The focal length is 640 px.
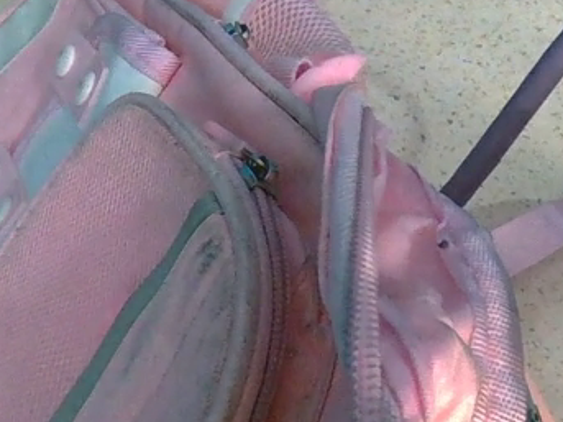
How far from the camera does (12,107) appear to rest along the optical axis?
1.009 feet

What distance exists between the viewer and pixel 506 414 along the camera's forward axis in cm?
11.5

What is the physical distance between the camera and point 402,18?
419 mm

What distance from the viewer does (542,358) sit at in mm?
323

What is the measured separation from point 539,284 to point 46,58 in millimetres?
271

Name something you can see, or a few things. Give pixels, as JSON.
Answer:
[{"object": "pink student bag", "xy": [76, 316]}]

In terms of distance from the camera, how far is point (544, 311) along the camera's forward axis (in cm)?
33.3

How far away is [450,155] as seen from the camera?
0.38m

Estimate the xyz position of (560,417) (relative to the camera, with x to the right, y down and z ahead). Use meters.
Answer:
(0.145, 0.108, 0.311)

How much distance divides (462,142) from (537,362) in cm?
13.7

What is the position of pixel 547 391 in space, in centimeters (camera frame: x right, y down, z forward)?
(14.0, 9.5, 31.6)

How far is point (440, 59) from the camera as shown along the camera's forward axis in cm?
40.4

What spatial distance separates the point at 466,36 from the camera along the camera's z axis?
409 mm
